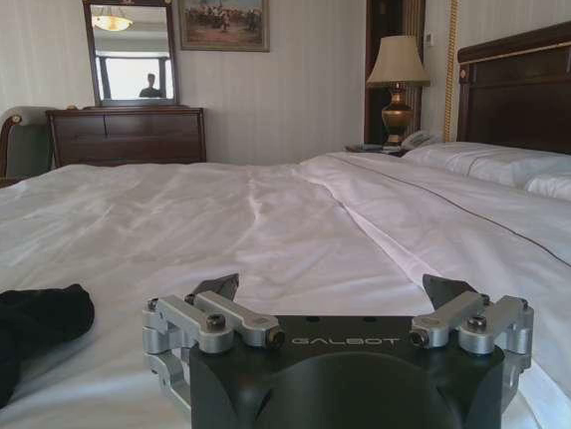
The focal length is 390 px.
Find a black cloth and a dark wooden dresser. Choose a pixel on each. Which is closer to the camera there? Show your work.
Black cloth: at (40, 319), depth ≈ 44.0 cm
Dark wooden dresser: at (102, 137), depth ≈ 293.9 cm
Depths: 44.0 < 293.9
Closer: black cloth
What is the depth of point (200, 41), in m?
3.360
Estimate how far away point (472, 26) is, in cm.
209.9
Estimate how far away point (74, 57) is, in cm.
317.2
